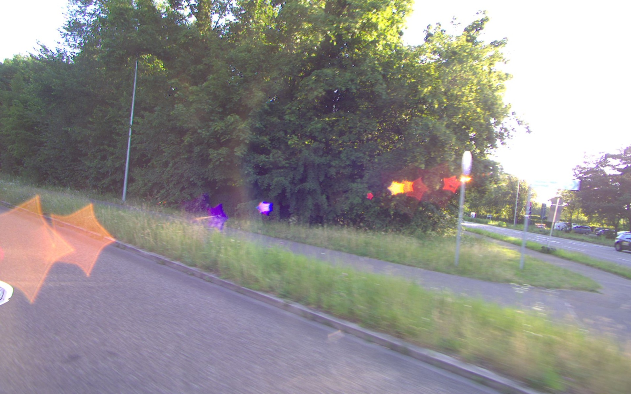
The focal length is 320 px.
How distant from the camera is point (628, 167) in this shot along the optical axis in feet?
139

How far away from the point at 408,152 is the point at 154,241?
1008cm

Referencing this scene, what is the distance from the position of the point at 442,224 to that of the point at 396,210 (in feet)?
14.2

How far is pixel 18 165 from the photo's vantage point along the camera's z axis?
29.8 metres

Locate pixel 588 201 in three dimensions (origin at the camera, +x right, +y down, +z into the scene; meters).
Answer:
(39.51, -0.62, 47.21)

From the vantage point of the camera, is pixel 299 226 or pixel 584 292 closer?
pixel 584 292

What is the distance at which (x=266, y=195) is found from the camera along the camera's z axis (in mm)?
15250

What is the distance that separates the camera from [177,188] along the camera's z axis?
1640 centimetres

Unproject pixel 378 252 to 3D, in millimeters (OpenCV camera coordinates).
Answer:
(1752, 1269, 9205)

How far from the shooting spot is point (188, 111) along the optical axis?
1436 centimetres

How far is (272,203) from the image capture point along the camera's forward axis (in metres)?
14.7

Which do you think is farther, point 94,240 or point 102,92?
point 102,92

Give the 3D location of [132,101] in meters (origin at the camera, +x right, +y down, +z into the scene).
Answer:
(-11.61, -6.30, 20.42)

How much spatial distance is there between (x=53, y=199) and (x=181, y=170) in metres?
5.21

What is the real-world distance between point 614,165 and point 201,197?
184ft

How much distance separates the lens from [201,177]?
15684mm

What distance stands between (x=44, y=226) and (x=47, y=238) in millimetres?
2301

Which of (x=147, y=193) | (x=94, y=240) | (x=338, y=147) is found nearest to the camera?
(x=94, y=240)

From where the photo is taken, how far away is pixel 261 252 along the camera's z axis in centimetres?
687

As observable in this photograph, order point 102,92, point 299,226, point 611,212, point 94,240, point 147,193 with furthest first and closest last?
point 611,212
point 102,92
point 147,193
point 299,226
point 94,240

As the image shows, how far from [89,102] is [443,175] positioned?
82.3 ft

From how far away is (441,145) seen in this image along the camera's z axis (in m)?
12.2

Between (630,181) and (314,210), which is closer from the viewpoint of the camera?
(314,210)
